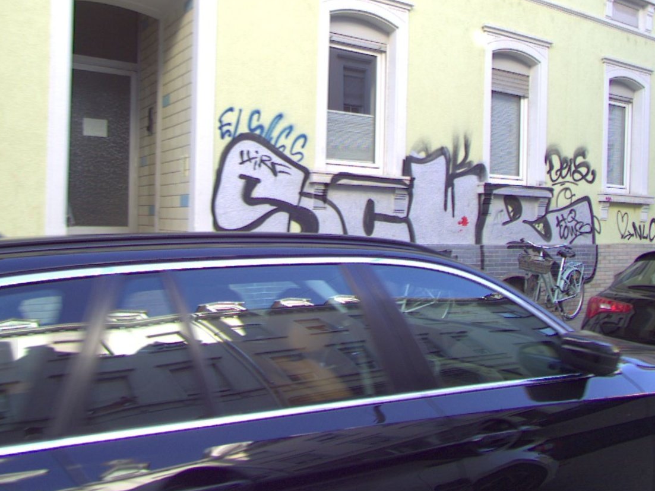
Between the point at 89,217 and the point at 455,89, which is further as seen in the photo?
the point at 455,89

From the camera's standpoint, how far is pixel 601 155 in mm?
9824

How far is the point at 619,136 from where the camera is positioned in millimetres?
10455

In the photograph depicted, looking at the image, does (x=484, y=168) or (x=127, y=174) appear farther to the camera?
(x=484, y=168)

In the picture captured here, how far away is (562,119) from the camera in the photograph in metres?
9.14

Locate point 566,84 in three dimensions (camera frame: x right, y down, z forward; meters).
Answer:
(3.60, -2.35, 9.14)

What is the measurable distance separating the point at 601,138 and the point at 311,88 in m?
5.72

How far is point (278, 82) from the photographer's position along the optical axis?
6230mm

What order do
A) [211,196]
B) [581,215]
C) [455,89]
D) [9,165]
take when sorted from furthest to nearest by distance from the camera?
1. [581,215]
2. [455,89]
3. [211,196]
4. [9,165]

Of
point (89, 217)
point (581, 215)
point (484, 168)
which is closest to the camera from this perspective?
point (89, 217)

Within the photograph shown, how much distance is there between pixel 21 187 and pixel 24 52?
3.65 feet

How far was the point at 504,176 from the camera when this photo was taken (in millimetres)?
8755

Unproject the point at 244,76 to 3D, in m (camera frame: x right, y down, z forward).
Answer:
(-0.87, -1.70, 6.02)

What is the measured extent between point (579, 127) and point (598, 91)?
0.70 metres

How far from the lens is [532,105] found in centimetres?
872

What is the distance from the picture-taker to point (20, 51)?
476 centimetres

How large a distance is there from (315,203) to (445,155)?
2196mm

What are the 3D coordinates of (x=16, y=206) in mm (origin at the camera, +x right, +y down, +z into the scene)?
(-2665, -322, 4789)

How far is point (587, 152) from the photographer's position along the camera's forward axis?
9551 mm

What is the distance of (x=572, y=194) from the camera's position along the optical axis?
30.9ft

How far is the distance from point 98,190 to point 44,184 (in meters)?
2.42

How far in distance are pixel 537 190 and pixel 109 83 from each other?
6194 millimetres
